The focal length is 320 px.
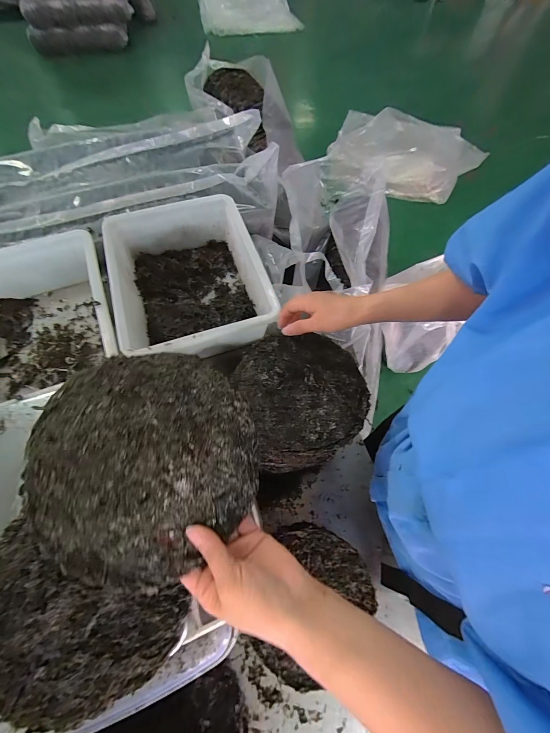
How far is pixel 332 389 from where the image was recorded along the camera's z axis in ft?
1.634

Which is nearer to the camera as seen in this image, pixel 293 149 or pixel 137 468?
pixel 137 468

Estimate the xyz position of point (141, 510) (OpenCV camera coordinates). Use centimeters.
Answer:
(-11.4, 12.3, 27.5)

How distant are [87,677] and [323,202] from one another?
1.343 meters

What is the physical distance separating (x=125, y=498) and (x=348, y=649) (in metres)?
0.211

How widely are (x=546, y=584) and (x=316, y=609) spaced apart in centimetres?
15.9

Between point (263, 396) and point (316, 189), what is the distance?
3.242 feet

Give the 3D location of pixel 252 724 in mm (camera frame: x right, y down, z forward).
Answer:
(-34, 555, 498)

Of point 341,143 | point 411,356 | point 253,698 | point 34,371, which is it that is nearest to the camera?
point 253,698

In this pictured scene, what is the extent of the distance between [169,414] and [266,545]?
0.492ft

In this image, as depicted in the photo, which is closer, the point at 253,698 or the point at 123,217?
the point at 253,698

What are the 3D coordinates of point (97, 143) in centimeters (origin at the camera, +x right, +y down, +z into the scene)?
(-45.5, -57.0, 82.2)

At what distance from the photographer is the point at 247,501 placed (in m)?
0.299

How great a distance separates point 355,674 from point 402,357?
50.65 inches

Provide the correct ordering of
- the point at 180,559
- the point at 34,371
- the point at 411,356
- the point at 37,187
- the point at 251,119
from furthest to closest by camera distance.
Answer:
the point at 411,356
the point at 251,119
the point at 37,187
the point at 34,371
the point at 180,559

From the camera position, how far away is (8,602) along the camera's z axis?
0.999 ft

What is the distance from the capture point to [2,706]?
275mm

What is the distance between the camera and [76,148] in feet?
2.684

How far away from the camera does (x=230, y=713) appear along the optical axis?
18.85 inches

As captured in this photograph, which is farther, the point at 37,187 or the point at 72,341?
the point at 37,187

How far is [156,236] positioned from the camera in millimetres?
734

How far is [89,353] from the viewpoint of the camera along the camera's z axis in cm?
64.6

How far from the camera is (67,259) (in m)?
0.643
